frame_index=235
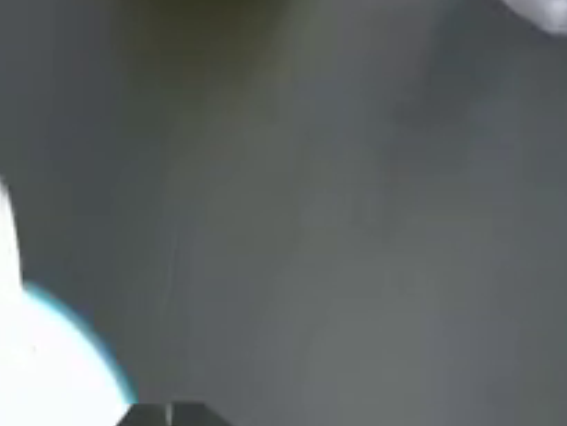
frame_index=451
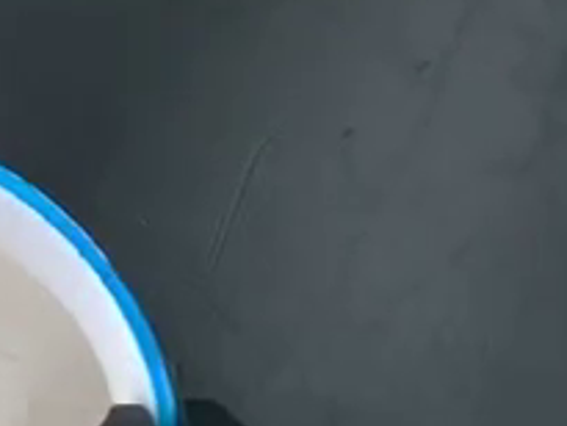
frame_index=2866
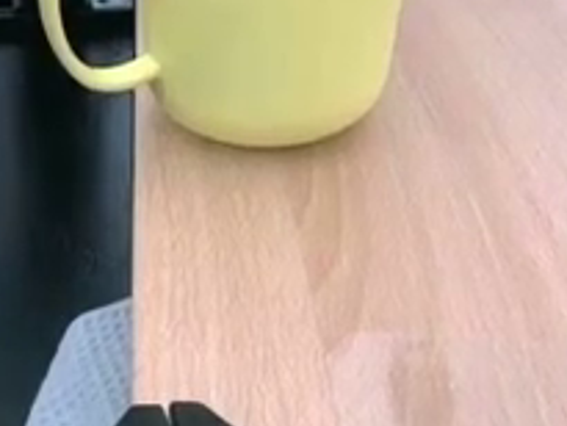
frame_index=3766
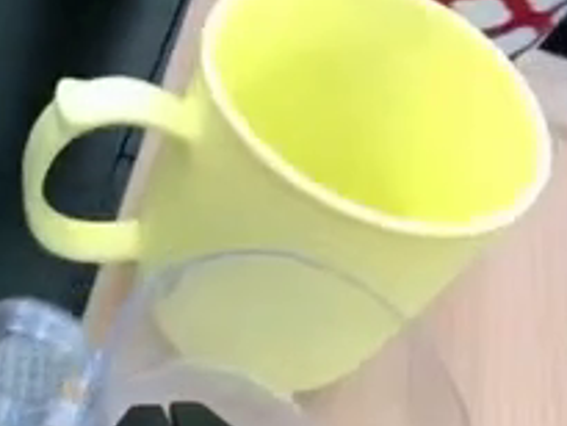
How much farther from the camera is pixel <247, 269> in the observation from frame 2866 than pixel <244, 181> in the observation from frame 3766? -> 2.2 inches
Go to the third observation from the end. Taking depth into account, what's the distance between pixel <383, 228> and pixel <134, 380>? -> 4.9 inches
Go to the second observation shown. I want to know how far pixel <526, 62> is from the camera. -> 9.2 inches
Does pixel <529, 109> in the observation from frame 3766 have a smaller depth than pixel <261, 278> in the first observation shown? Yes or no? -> Yes
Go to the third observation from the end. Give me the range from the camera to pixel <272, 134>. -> 8.6 inches
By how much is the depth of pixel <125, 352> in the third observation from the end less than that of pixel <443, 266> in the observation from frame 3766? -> 4.4 inches
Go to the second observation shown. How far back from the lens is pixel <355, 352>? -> 8.3 inches
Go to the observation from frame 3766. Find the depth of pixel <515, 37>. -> 10.8 inches
